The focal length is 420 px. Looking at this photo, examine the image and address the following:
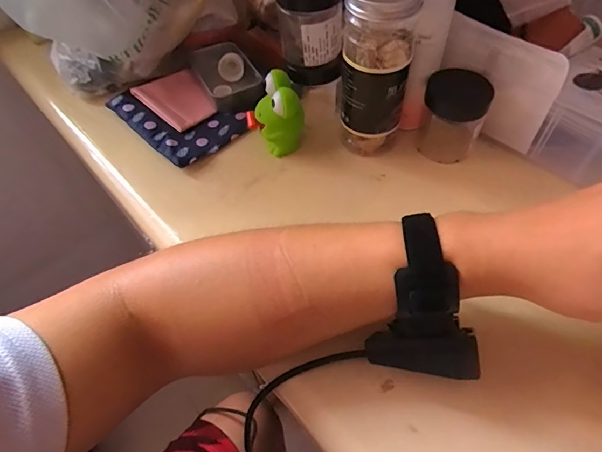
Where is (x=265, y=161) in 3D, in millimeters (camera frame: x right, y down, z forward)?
(-35, -64, 415)

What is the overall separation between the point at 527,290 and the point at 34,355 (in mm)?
271

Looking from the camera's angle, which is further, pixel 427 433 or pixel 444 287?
pixel 427 433

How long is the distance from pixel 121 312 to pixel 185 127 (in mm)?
239

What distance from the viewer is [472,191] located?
0.399 metres

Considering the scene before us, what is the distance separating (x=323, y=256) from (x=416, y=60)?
222 millimetres

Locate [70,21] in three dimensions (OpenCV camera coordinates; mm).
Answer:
(-238, -211, 437)

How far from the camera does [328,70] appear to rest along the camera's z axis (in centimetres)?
40.1

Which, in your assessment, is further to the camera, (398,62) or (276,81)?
(276,81)

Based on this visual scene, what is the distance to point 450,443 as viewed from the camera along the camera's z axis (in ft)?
0.873

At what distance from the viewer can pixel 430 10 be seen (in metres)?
0.338

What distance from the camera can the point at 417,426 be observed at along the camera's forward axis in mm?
274

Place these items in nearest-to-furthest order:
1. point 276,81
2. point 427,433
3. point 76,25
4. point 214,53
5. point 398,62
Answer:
point 427,433 → point 398,62 → point 276,81 → point 76,25 → point 214,53

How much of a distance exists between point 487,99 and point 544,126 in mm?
58

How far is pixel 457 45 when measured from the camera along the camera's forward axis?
0.386 meters

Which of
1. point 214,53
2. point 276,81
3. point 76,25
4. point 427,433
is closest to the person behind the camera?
point 427,433

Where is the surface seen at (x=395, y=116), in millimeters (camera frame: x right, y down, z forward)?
(87, -101, 384)

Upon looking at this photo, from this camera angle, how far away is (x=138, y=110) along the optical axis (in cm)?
44.6

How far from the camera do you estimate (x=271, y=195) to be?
398 millimetres

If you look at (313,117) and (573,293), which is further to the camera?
(313,117)

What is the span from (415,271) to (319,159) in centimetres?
20.8

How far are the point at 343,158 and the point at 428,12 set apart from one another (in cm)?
14.7

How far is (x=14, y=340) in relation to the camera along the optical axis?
23.0 cm
